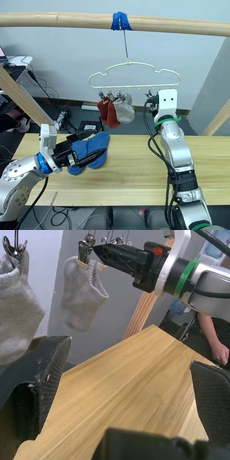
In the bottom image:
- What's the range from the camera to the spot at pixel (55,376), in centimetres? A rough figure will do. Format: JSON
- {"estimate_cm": 7}
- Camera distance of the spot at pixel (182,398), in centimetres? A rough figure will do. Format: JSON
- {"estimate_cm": 38}
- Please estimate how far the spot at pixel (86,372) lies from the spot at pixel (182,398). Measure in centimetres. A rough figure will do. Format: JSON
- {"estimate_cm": 21}
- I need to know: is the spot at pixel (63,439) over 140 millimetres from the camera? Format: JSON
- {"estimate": true}
